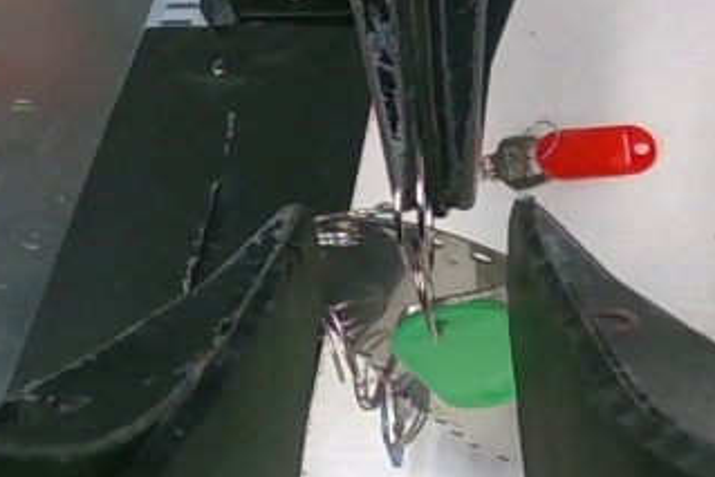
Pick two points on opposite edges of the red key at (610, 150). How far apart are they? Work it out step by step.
Actual size ≈ 4.8 cm
Edge pixels: (536, 156), (655, 148)
Size in pixels = √((655 - 536)² + (156 - 148)²) = 119 px
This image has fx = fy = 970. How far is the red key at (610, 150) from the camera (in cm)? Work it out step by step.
Distance = focal length · actual size / size in pixels = 970 · 4.8 / 119 = 39.1 cm
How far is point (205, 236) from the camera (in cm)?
40.8
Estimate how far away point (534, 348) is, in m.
0.115
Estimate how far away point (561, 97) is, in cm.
41.6
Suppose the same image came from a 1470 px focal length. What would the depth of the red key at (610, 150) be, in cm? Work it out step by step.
Distance = focal length · actual size / size in pixels = 1470 · 4.8 / 119 = 59.3 cm
